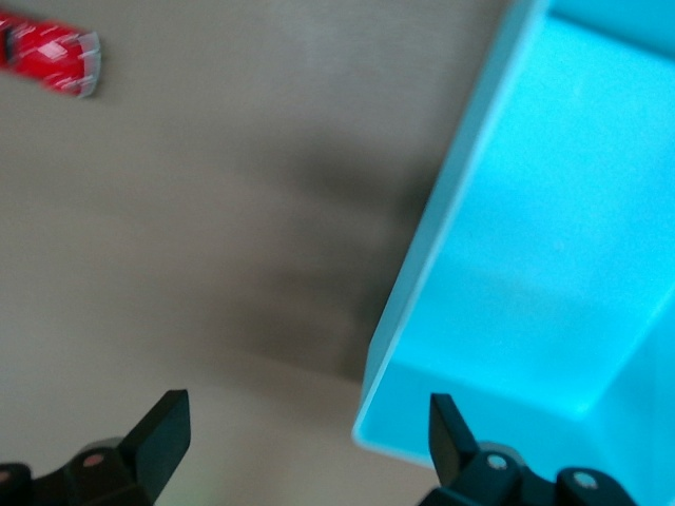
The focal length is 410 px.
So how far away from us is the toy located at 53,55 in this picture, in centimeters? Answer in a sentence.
From the viewpoint of this photo, the toy located at 53,55 is 29.0 centimeters away.
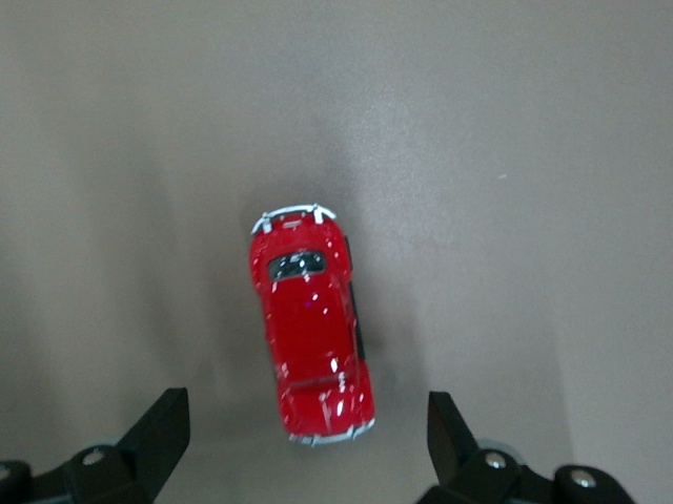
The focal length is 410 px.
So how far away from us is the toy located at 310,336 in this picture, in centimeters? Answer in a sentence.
From the viewpoint of this photo, the toy located at 310,336 is 16.4 centimeters away.
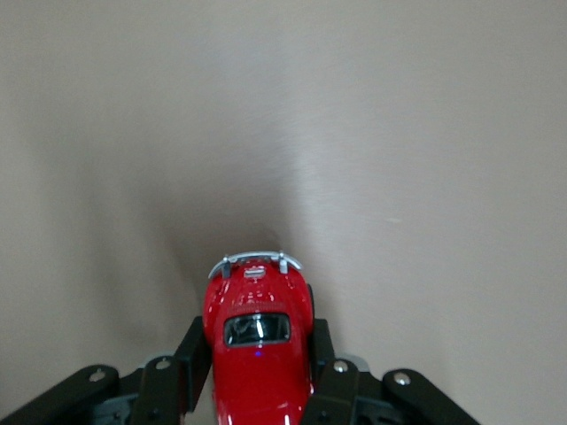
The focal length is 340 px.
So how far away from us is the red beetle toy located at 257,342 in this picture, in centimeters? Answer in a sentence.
From the viewpoint of this photo, the red beetle toy located at 257,342 is 12.9 centimeters away.
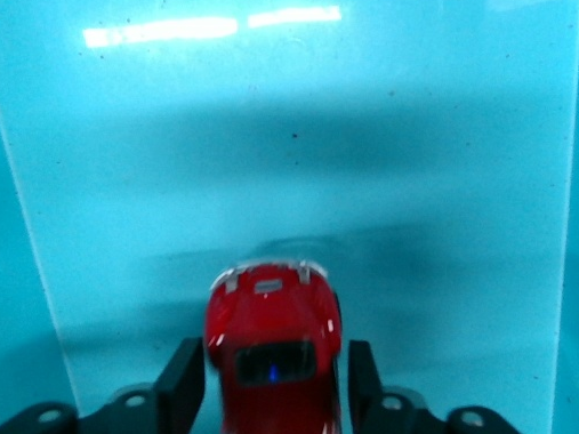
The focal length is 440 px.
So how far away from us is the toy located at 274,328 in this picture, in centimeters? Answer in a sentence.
From the viewpoint of this photo, the toy located at 274,328 is 14.3 centimeters away.
